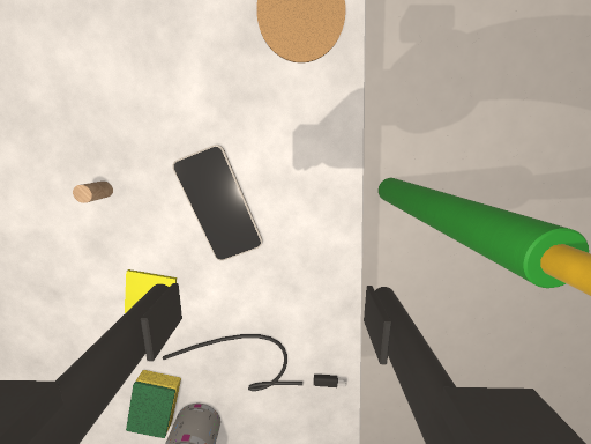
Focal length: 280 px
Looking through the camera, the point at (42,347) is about 17.1in away.
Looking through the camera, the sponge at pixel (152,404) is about 16.8in away.
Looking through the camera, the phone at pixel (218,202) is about 14.6in away.
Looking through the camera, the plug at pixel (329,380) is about 17.4in away.
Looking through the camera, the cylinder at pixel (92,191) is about 13.2in away.
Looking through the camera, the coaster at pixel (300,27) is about 12.7in away.
